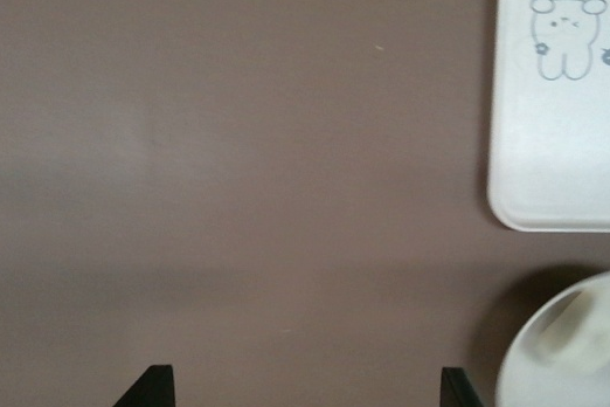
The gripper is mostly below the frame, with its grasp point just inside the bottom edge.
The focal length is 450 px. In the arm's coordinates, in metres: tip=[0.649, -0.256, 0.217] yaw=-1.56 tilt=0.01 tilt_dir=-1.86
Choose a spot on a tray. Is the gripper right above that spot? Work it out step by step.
Tray: at (597, 126)
Going straight down, the gripper lands at: (319, 275)
Offset right in the picture ≈ 0.221 m
Offset up in the picture ≈ 0.115 m
Picture right, in the arm's axes = (cos(yaw), sin(yaw)) = (cos(-1.56), sin(-1.56)) = (0.011, -1.000)
Picture up, in the arm's axes = (-sin(yaw), cos(yaw)) = (1.000, 0.011)
Move = offset right · picture right + offset up · picture up = 0.221 · (0.011, -1.000) + 0.115 · (1.000, 0.011) = (0.117, -0.220) m
Target = tip + move = (0.649, -0.256) + (0.117, -0.220) = (0.766, -0.476) m
Distance to move = √(0.117² + (-0.220)²) = 0.249 m
Lined up (within 0.02 m)? 0.249 ≥ 0.02, so no
